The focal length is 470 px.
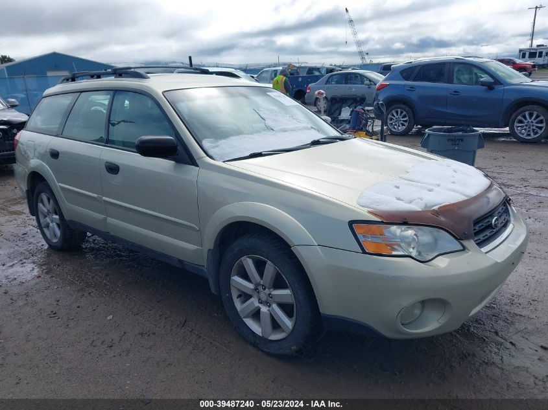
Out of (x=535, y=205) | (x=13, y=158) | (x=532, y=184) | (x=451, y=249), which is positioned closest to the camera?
(x=451, y=249)

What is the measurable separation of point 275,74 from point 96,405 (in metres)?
21.2

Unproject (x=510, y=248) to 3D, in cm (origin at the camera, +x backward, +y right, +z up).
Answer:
(-271, 136, -25)

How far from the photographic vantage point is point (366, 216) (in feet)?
7.95

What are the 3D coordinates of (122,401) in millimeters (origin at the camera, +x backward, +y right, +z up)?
(-2566, -825, -1072)

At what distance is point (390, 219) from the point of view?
2400mm

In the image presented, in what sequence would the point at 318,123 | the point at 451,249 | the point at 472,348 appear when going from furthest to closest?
the point at 318,123 > the point at 472,348 > the point at 451,249

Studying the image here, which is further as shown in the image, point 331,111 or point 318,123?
point 331,111

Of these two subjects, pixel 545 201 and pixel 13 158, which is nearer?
pixel 545 201

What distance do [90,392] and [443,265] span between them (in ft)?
6.73

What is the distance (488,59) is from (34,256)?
9.79 metres

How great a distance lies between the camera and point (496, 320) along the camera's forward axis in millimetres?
3213

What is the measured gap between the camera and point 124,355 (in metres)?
2.98

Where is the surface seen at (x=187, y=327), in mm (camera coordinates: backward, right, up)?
(-3277, -606, -854)

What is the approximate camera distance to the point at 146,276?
4.14 meters

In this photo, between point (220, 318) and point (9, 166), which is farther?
point (9, 166)

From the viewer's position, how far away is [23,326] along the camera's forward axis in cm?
342

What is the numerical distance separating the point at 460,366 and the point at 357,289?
3.01 feet

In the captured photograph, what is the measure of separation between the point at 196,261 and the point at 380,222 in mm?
1394

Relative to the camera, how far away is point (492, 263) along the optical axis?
2494 mm

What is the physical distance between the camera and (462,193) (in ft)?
9.04

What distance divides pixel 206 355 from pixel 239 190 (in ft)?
3.47

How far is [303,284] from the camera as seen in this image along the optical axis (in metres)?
2.58
